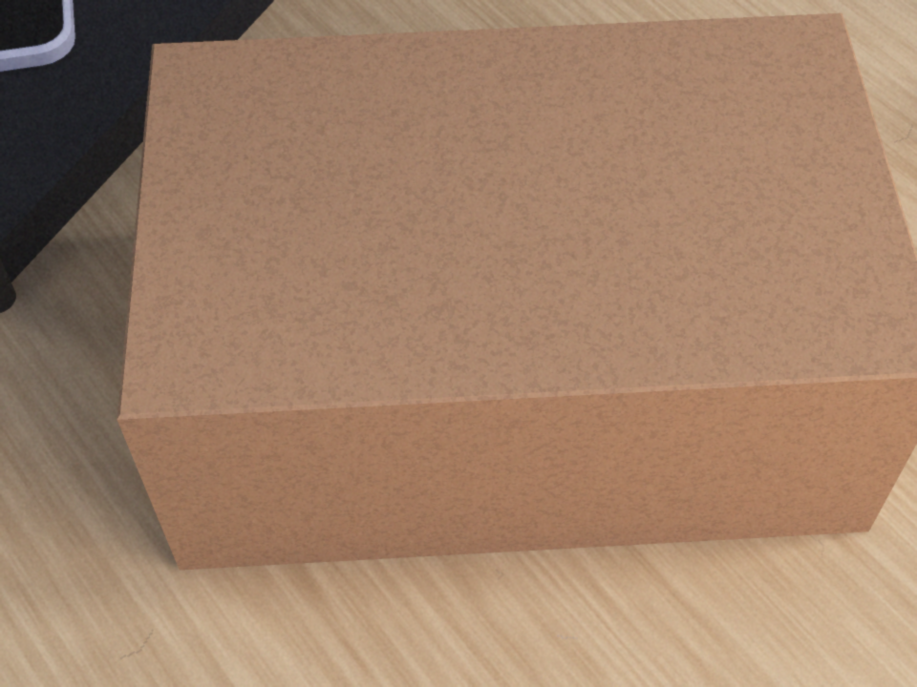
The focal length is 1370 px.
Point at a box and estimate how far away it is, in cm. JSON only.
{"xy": [516, 292], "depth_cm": 31.3}
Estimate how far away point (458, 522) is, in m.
0.345
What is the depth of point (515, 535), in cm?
35.4
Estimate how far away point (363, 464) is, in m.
0.318
